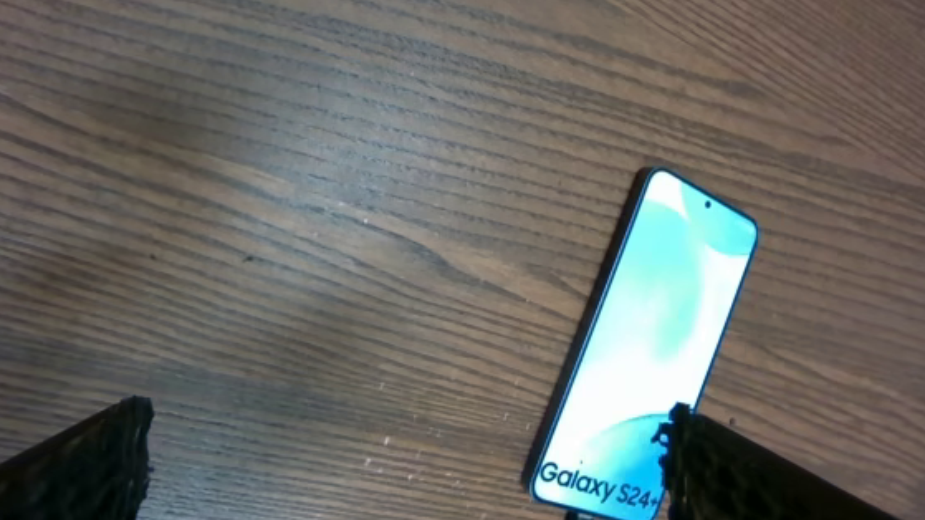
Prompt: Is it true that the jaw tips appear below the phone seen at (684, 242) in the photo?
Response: yes

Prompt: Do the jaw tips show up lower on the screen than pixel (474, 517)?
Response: no

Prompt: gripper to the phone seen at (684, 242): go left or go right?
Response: right

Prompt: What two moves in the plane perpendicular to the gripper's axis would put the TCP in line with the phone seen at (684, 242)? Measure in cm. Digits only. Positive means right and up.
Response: 12.4, -3.4

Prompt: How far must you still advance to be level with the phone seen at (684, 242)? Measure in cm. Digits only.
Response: 15.1

